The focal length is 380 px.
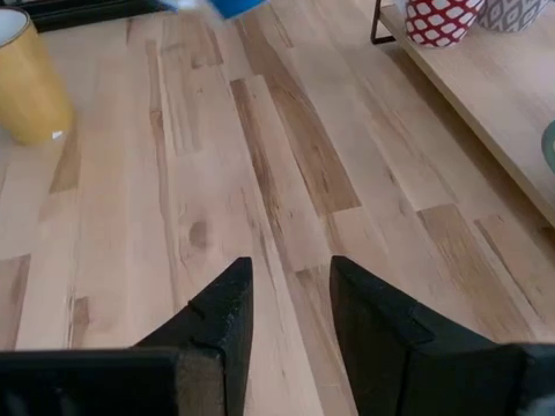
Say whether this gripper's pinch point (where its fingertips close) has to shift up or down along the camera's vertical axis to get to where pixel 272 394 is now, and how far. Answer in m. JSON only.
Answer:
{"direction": "down", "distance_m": 0.111}

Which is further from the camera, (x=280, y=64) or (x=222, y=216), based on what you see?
(x=280, y=64)

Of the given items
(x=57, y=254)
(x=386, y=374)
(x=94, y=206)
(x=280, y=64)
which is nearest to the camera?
(x=386, y=374)

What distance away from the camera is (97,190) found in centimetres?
37.7

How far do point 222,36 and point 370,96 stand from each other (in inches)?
9.59

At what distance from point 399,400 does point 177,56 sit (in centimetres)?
54.0

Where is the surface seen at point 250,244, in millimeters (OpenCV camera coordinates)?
(-25, 32, 333)

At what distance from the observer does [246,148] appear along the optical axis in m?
0.405

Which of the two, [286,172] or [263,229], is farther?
[286,172]

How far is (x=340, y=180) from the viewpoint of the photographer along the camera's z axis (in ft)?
1.227

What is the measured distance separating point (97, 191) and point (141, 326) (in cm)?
16.0

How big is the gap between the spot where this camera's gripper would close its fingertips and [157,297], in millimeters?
229

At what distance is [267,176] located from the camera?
14.97 inches

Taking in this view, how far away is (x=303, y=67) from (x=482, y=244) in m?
0.303

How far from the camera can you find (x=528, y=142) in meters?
0.334

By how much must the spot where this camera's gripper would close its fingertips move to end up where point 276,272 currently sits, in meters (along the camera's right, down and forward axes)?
(-0.006, 0.035, 0.208)

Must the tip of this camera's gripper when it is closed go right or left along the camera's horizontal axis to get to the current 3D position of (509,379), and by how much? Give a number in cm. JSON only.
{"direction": "right", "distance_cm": 2.0}

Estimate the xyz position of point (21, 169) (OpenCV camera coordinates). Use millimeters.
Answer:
(-283, -43, 398)

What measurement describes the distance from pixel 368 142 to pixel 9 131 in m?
0.399

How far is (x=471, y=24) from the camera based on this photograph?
446mm

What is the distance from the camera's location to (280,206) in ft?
1.174

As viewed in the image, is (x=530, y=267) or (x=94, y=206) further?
(x=94, y=206)

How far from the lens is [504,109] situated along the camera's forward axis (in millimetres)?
360

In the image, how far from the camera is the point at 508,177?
37.0 cm

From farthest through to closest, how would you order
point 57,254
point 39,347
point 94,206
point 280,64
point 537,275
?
point 280,64, point 94,206, point 57,254, point 537,275, point 39,347

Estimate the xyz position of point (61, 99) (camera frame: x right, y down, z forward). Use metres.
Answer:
(-0.250, -0.125, 0.420)

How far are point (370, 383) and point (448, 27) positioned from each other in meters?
0.424
